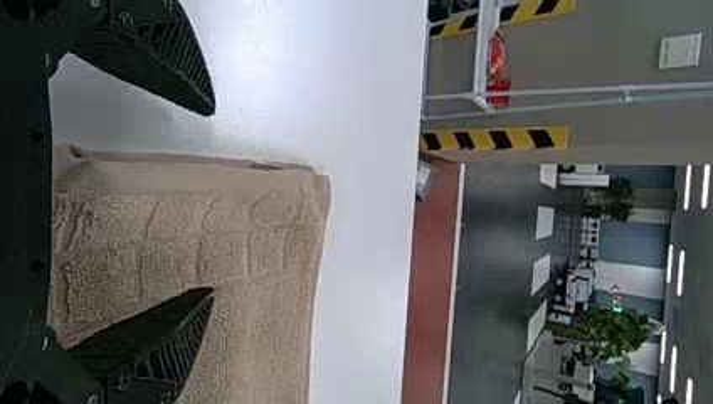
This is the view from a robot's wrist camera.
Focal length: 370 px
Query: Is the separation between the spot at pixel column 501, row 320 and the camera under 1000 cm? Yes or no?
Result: yes
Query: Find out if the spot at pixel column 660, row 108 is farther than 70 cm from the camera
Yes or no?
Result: yes
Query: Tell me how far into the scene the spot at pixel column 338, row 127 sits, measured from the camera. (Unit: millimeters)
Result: Approximately 286 mm.
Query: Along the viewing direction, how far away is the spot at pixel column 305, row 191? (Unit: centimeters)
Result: The camera is 24.7 cm from the spot at pixel column 305, row 191.
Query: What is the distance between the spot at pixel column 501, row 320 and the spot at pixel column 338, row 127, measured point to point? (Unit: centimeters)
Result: That's roughly 456.4 cm.
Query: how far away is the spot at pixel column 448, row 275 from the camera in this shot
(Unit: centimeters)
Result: I'd estimate 284.7 cm.
